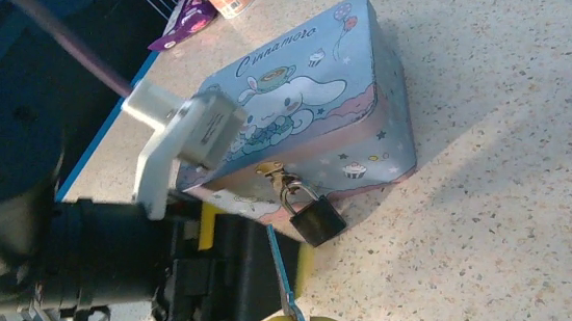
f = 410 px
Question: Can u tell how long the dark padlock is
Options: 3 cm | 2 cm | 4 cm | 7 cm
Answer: 4 cm

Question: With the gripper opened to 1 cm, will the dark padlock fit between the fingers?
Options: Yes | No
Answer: No

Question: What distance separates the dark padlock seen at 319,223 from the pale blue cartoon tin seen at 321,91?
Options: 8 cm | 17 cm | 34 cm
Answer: 8 cm

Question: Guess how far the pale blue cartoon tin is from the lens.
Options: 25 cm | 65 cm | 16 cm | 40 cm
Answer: 25 cm

